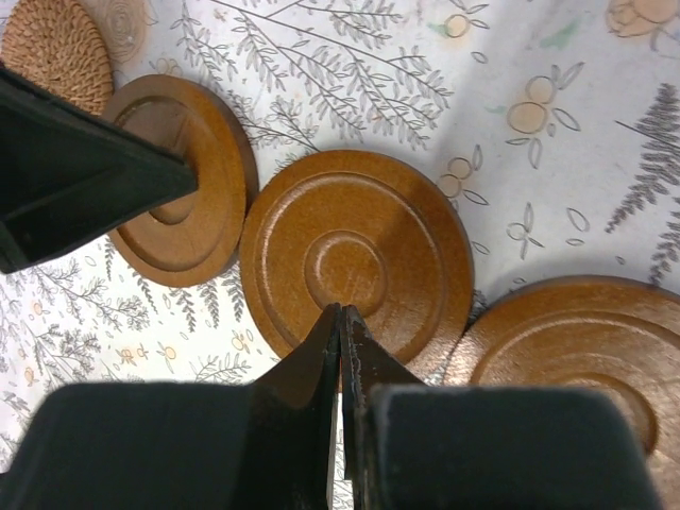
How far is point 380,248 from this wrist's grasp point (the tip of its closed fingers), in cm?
3.7

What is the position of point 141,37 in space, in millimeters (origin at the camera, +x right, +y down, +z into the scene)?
(-105, -116, 215)

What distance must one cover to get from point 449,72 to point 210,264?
5.57 inches

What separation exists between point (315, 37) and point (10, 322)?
0.333 m

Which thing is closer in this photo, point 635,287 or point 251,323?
point 635,287

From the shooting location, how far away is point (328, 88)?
0.584 feet

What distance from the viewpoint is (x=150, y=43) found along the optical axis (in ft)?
0.699

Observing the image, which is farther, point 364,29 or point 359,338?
point 364,29

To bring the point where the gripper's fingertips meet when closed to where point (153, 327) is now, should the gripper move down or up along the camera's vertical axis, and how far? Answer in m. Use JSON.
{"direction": "down", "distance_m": 0.024}

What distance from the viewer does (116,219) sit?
0.611ft

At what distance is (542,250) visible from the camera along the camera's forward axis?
15.6 cm

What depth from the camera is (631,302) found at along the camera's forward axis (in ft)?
0.452

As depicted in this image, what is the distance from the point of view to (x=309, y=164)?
177mm

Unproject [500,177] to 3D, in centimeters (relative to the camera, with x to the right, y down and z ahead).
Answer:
(5.9, -3.1, 15.7)

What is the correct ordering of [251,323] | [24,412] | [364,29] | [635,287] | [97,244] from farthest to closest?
[24,412], [97,244], [251,323], [364,29], [635,287]

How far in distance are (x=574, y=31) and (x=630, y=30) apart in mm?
16

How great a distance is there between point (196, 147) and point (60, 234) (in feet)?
0.235

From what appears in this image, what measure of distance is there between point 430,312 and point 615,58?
0.108 m

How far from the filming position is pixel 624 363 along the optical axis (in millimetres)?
144

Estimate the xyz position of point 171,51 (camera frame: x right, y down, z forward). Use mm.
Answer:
(-87, -106, 209)

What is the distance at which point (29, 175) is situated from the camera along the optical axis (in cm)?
15.8

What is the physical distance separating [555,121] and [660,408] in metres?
0.107

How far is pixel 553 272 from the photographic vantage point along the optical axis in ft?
0.511

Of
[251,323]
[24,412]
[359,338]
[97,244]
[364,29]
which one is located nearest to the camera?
[359,338]

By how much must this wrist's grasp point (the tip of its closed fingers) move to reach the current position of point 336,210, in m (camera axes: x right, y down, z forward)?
(-0.003, -0.040, 0.030)

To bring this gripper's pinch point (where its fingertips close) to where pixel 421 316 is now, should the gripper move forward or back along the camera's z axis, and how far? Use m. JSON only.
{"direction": "forward", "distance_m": 0.021}

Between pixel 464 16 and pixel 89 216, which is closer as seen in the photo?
pixel 464 16
